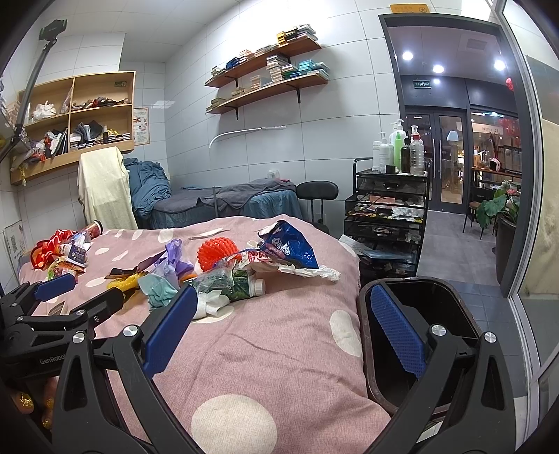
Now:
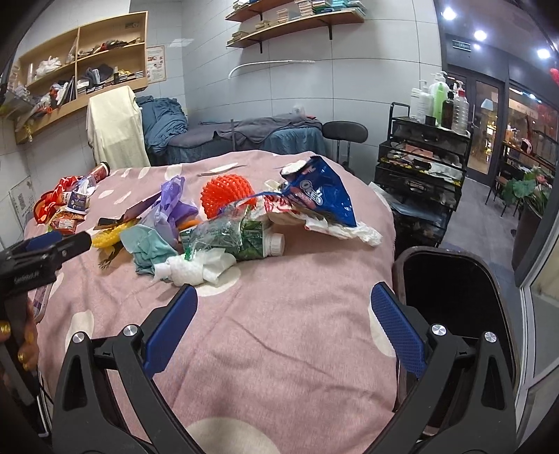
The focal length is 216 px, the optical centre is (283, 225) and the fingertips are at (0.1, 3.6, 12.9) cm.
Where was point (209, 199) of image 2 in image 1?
[203, 257]
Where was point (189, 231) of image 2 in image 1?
[191, 281]
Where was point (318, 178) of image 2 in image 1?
[285, 236]
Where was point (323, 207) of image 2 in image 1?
[291, 256]
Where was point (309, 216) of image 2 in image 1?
[281, 263]
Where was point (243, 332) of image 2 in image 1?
[239, 339]
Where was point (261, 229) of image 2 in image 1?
[247, 276]
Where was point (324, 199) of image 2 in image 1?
[291, 251]
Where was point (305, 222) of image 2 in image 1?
[277, 268]
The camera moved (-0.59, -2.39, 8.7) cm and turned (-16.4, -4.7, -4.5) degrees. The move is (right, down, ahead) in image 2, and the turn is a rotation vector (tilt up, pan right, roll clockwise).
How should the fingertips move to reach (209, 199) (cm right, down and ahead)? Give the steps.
In image 1: (203, 257)
Lens distortion: too large to triangulate
Depth: about 30.0 cm
Right of the camera: about -10.9 cm
Down from the camera: about -3.9 cm
Offset = (right, down, depth) - fingertips = (-10.9, -3.9, 30.0) - (0.1, 3.6, 12.9) = (-11.0, -7.5, 17.1) cm
If I closed now, would that point be between the fingertips? no
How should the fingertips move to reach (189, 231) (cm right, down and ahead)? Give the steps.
In image 1: (191, 281)
Lens distortion: too large to triangulate
Depth: about 25.8 cm
Right of the camera: about -12.1 cm
Down from the camera: about 0.8 cm
Offset = (right, down, depth) - fingertips = (-12.1, 0.8, 25.8) - (0.1, 3.6, 12.9) = (-12.2, -2.8, 12.9) cm
If I closed now, would that point be between the fingertips? no
